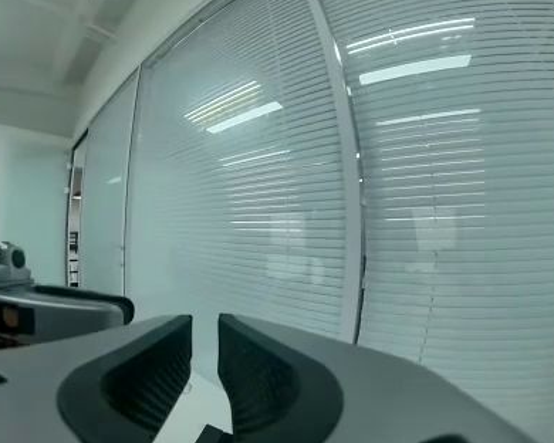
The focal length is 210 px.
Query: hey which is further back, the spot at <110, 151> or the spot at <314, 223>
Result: The spot at <110, 151>.
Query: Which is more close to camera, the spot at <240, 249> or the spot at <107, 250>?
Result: The spot at <240, 249>.
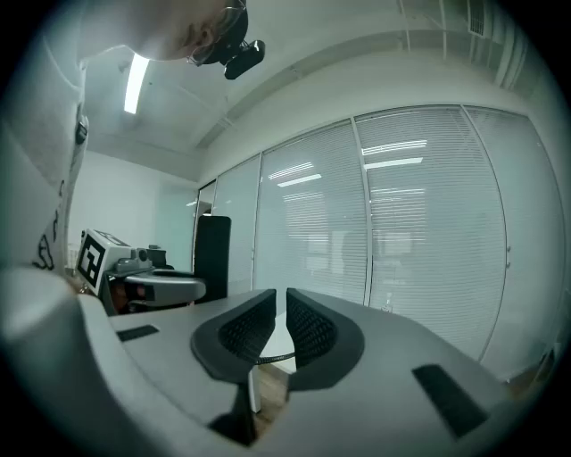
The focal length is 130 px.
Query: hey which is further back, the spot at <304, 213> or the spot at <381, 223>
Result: The spot at <304, 213>.
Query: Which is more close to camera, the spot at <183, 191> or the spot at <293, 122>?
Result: The spot at <293, 122>.
